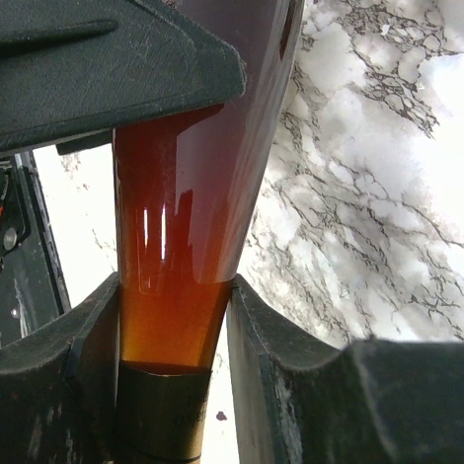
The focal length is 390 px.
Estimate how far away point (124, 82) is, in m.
0.096
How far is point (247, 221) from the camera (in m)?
0.127
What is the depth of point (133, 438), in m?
0.118
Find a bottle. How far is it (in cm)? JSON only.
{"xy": [188, 168], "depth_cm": 11.1}
